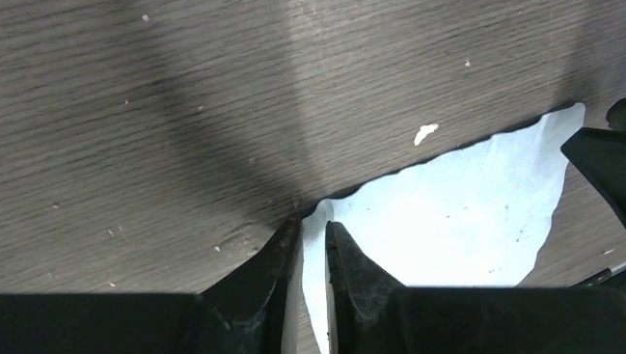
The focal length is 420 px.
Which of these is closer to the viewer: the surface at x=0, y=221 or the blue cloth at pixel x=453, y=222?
The surface at x=0, y=221 is nearer.

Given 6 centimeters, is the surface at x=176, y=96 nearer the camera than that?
no

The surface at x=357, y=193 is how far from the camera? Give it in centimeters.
It's roughly 15.3 centimeters from the lens.

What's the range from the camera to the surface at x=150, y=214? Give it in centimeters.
That's 12.4 centimeters.

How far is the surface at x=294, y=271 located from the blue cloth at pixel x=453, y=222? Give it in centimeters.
I'd say 10.5 centimeters.

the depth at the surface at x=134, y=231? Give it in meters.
About 0.125 meters from the camera.

